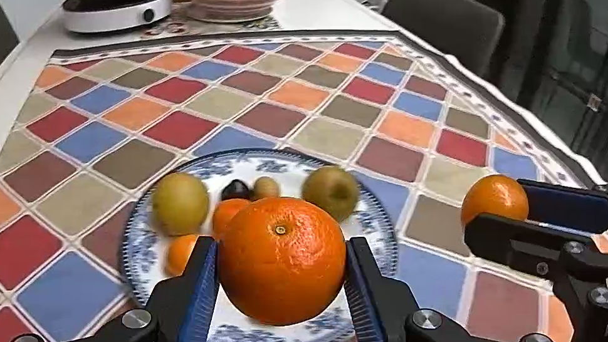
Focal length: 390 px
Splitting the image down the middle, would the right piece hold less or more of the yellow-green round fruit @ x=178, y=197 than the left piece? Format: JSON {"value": "less"}
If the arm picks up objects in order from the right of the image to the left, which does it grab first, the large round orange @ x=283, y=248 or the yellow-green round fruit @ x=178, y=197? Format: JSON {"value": "the large round orange"}
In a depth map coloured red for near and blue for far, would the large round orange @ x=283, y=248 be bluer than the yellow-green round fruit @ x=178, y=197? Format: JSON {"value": "no"}
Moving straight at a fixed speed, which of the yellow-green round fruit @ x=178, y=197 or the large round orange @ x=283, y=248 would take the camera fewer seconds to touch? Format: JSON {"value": "the large round orange"}
